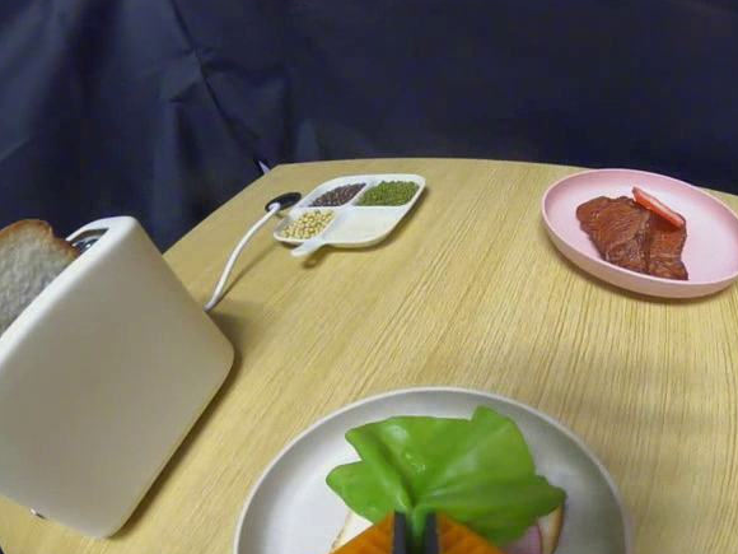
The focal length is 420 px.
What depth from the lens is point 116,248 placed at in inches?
8.54

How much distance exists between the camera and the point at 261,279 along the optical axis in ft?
1.398

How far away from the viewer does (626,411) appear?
202mm

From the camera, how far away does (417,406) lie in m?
0.226

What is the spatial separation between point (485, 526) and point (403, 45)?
0.718 meters

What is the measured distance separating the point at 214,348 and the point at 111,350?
0.297 feet

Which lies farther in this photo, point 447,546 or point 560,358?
point 560,358

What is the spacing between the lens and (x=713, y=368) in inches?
8.00

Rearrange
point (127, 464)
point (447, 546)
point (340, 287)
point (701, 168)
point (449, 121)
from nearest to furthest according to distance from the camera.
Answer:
point (447, 546), point (127, 464), point (340, 287), point (701, 168), point (449, 121)

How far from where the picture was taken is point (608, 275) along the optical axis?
0.931 ft

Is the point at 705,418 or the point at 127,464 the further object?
the point at 127,464

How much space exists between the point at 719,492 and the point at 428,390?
0.188 metres

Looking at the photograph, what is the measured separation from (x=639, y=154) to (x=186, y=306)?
580 mm

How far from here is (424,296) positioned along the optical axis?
33.9cm

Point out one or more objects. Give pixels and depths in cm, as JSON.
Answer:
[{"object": "cream toaster", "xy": [88, 377], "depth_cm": 19.9}, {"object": "leafy greens", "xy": [447, 470], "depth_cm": 14.5}, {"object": "round white plate", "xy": [279, 511], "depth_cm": 19.2}, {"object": "bench", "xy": [737, 409], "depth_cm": 17.2}]

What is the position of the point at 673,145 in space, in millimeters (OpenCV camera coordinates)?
(395, -230, 431)

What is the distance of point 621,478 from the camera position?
16.8 cm

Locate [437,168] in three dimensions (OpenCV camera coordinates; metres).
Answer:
(0.090, -0.176, 0.562)
